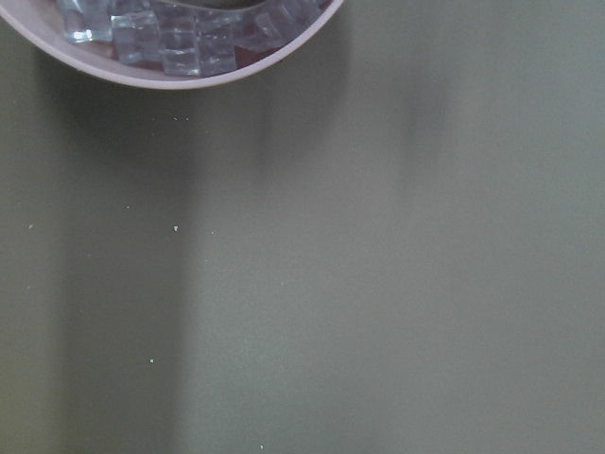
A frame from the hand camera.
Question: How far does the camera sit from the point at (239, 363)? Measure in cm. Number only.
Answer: 32.1

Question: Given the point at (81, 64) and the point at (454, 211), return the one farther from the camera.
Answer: point at (454, 211)

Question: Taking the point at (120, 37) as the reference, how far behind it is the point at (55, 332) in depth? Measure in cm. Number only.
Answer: 7.5

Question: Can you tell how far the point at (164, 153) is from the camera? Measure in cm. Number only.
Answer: 29.8

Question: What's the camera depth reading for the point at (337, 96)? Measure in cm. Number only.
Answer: 29.9

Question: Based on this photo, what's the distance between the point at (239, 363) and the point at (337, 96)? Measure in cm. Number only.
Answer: 20.3

